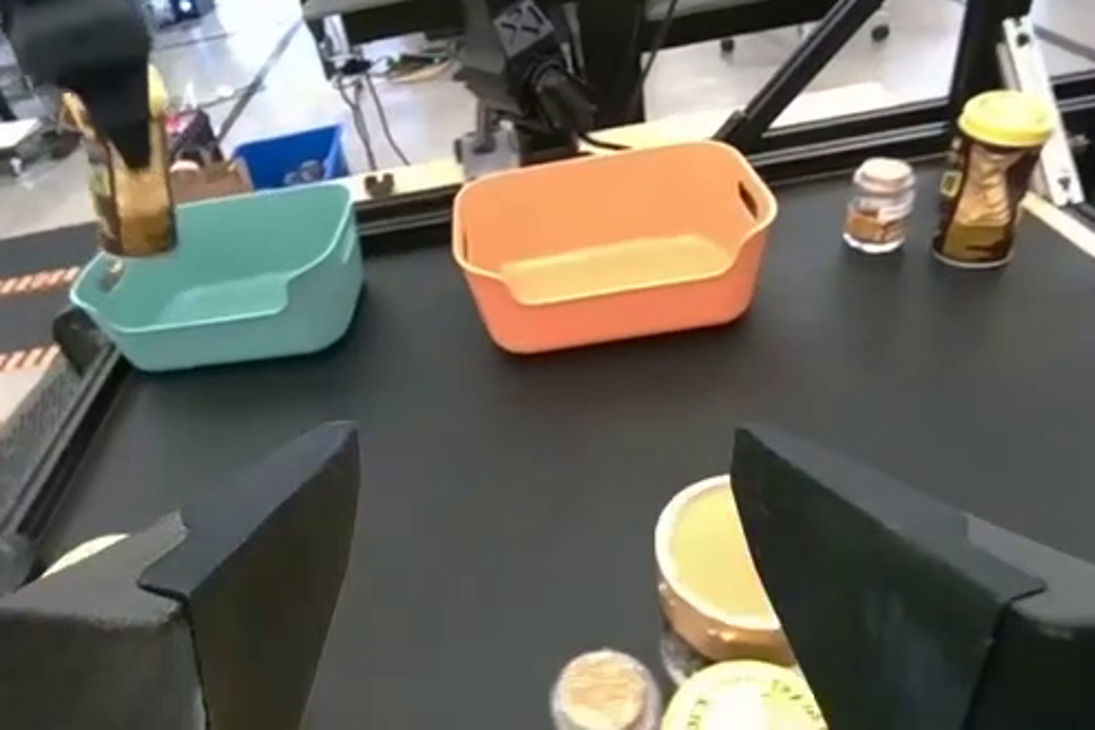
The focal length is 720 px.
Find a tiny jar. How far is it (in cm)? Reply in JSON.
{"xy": [879, 209], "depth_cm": 51.1}
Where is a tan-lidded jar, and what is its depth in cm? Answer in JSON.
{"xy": [715, 607], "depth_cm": 21.7}
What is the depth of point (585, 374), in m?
0.477
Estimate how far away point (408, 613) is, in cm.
36.0
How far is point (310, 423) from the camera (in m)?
0.489
